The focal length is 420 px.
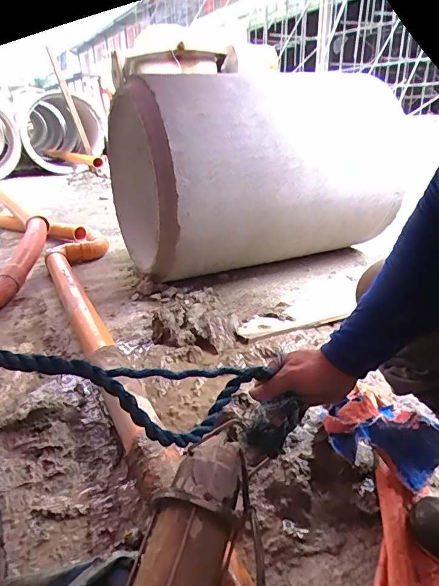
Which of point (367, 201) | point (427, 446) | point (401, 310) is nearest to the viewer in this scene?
point (401, 310)

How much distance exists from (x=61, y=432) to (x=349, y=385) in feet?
2.078

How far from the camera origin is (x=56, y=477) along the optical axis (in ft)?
2.606

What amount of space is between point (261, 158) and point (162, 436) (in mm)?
1113

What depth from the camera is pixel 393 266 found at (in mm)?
500

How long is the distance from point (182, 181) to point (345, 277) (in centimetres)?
77.2

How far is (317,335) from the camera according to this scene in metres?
1.138

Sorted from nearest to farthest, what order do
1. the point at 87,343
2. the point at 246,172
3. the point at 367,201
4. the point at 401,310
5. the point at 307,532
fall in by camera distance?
the point at 401,310 → the point at 307,532 → the point at 87,343 → the point at 246,172 → the point at 367,201

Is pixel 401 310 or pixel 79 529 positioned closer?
pixel 401 310

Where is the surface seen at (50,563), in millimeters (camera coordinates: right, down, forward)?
(-265, 422, 661)

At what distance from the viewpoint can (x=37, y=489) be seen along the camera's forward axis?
0.782 m

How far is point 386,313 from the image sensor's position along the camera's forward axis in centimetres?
50.4

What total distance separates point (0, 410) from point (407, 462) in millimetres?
883

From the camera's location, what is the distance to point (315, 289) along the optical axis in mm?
1576

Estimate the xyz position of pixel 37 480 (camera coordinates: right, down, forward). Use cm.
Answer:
(-34.4, 35.6, 80.2)

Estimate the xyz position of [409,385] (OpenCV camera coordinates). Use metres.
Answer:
(0.265, 0.129, 0.589)

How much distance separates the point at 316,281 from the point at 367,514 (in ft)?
3.413

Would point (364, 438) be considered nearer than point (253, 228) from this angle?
Yes

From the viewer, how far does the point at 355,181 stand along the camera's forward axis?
1599 mm

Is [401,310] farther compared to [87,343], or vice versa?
[87,343]

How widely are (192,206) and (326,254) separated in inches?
30.50

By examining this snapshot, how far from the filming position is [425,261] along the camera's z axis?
1.575ft

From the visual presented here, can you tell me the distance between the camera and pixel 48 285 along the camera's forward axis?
1674mm
